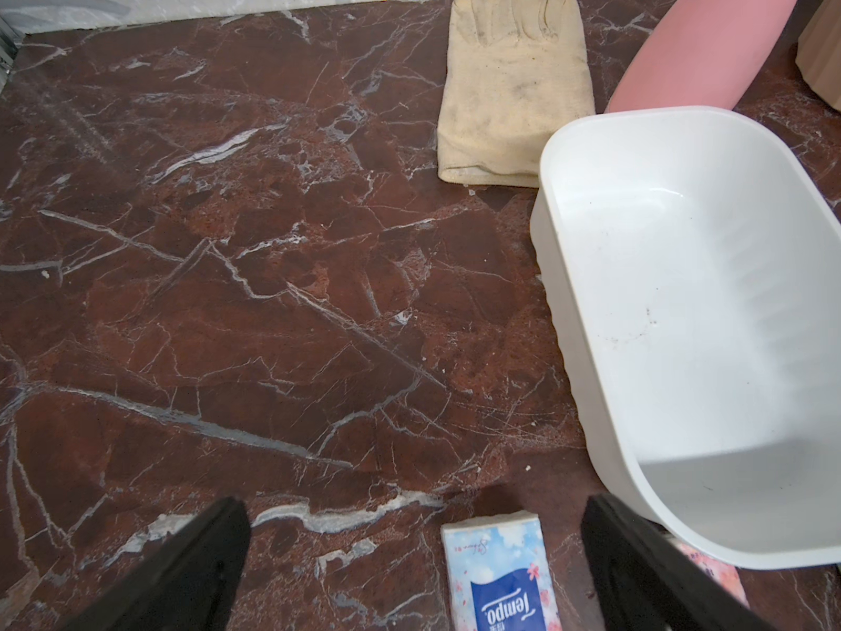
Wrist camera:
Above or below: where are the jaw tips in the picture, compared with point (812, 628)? In the picture, the jaw tips are above point (812, 628).
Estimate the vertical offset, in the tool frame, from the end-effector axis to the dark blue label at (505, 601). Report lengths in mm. The up/down move of the end effector in its own frame that lines it up with the dark blue label at (505, 601) is 106 millimeters down.
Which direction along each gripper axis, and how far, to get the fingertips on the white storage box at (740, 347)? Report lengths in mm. Shift 225 millimeters to the right, 40 millimeters down and 145 millimeters forward.
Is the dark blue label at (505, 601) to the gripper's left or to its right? That's right.
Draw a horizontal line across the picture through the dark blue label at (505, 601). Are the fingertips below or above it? The fingertips appear above the dark blue label at (505, 601) in the picture.
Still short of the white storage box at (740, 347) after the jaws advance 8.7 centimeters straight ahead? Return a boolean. true
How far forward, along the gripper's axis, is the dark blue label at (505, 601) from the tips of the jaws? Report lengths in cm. That'd be 3.2 centimeters.
